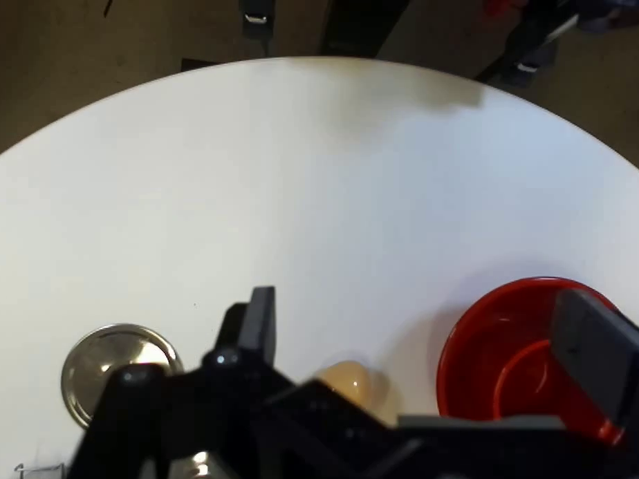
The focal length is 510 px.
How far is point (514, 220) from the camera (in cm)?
43.0
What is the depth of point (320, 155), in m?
0.415
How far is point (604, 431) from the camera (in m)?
0.380
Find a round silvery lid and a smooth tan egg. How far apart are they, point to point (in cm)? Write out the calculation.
Round silvery lid: at (120, 344), depth ≈ 40.9 cm
Smooth tan egg: at (345, 375), depth ≈ 39.6 cm
Gap in the image plane ≈ 18.2 cm
Depth gap = 40.9 - 39.6 = 1.3 cm
Straight-line distance = sqrt(gap in the image plane^2 + depth gap^2) = sqrt(18.2^2 + 1.3^2) = 18.2 cm
